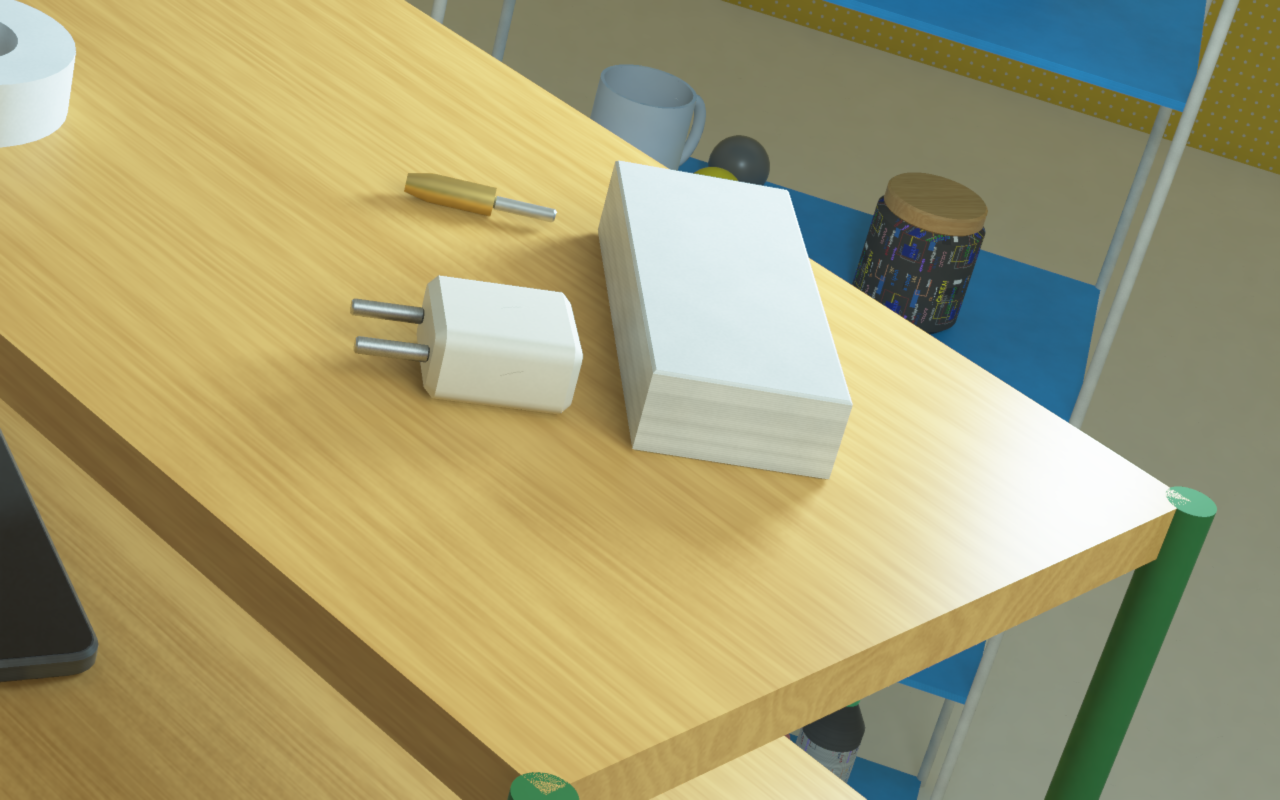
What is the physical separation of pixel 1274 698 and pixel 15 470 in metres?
2.136

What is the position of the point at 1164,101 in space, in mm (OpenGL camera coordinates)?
(375, 213, -1871)

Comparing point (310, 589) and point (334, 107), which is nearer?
point (310, 589)

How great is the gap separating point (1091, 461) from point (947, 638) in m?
0.097

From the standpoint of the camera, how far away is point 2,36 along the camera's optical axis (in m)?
0.738

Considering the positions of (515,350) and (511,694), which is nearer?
(511,694)

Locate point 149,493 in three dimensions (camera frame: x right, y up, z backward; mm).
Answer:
(-113, -22, -602)

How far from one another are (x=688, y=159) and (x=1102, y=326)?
133.2 cm

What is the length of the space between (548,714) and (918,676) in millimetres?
1615

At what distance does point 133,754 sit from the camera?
2.435ft

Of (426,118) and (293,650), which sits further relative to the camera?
(426,118)

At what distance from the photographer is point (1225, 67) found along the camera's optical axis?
4016mm

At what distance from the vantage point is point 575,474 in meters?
0.637

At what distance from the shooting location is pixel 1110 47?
1933 millimetres

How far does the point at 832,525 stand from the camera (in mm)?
645

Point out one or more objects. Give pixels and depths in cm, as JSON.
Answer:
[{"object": "box", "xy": [719, 324], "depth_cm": 67.0}]

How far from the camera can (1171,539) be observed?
2.288 feet

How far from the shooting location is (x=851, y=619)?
24.05 inches
